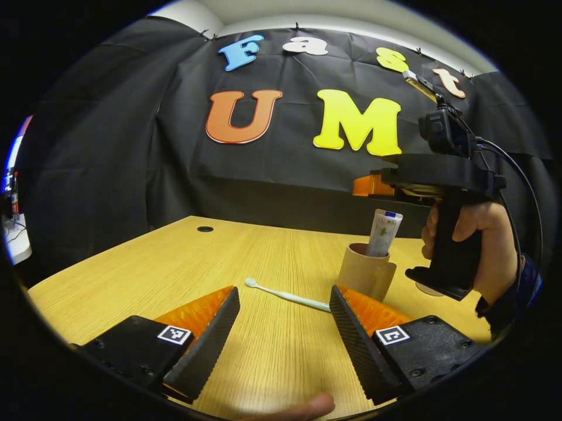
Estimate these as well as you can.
Tell which is farther away: the spot at pixel 140,282 or the spot at pixel 403,285. the spot at pixel 403,285
Which sits further from the lens, the spot at pixel 196,249 or the spot at pixel 164,116? the spot at pixel 164,116
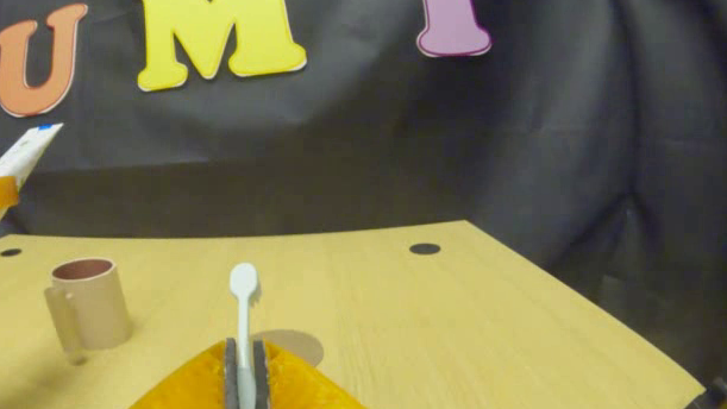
Tell which is farther away: the spot at pixel 293,249 or the spot at pixel 27,323. the spot at pixel 293,249
Which sits further from the lens, the spot at pixel 383,314 or the spot at pixel 201,250? the spot at pixel 201,250
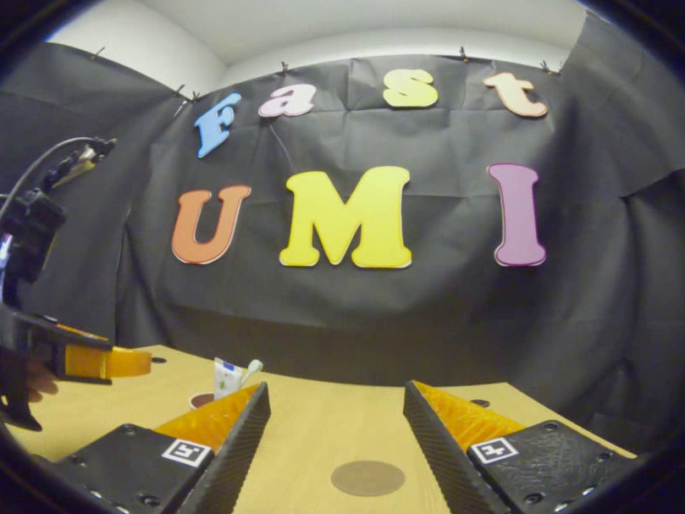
Which sits further from the lens, the spot at pixel 160,215 or the spot at pixel 268,291? the spot at pixel 160,215
